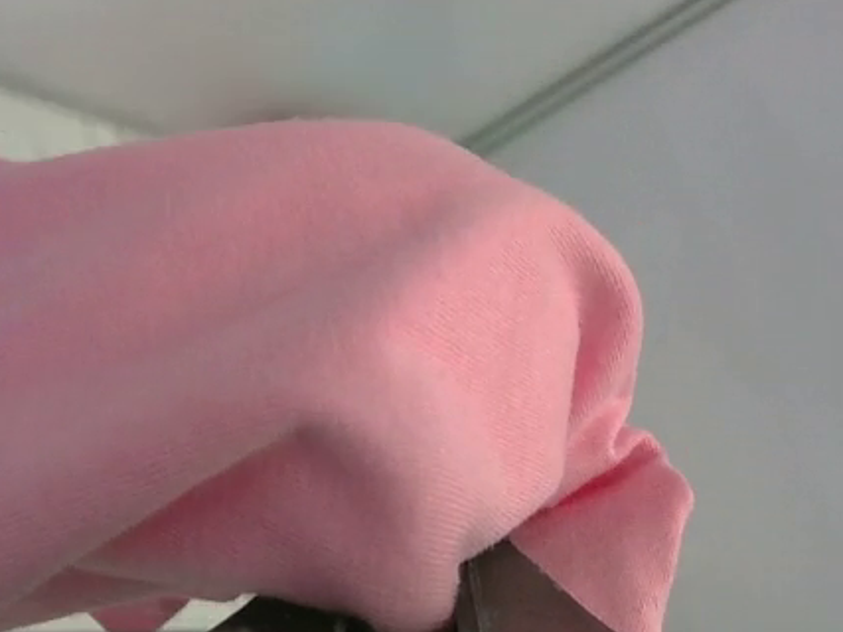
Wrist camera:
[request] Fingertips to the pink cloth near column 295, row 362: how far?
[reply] 7.1cm
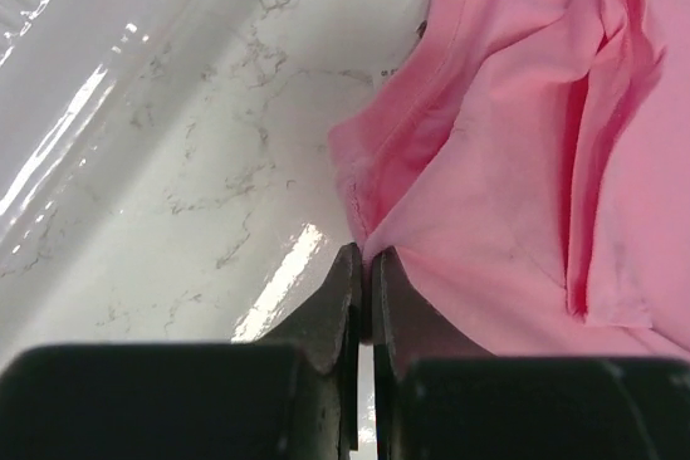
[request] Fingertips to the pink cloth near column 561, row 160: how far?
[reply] 14.2cm
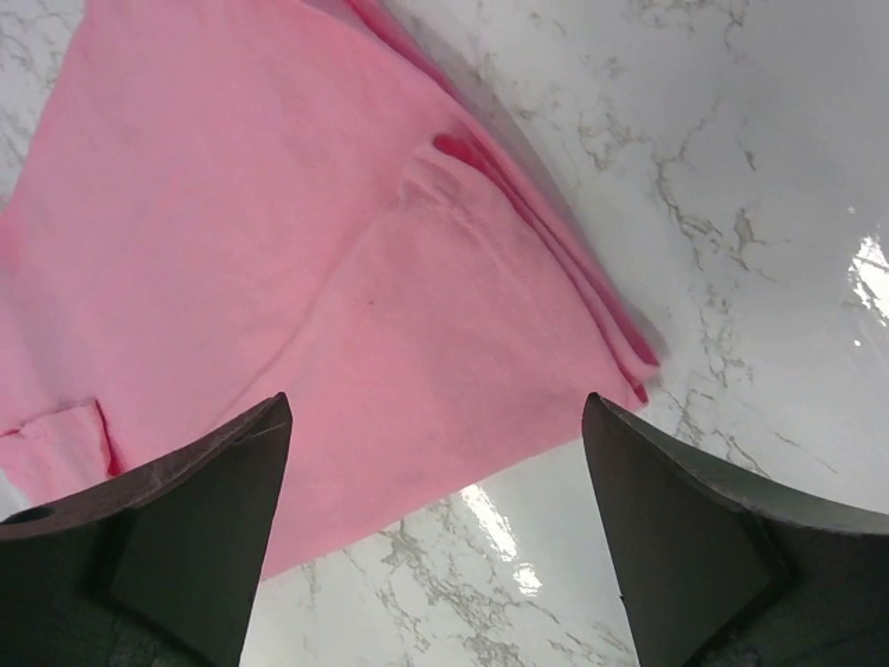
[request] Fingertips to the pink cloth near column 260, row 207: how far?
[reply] 18.7cm
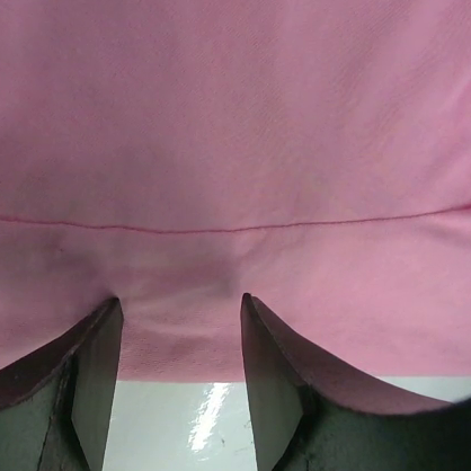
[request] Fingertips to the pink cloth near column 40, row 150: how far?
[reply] 6.7cm
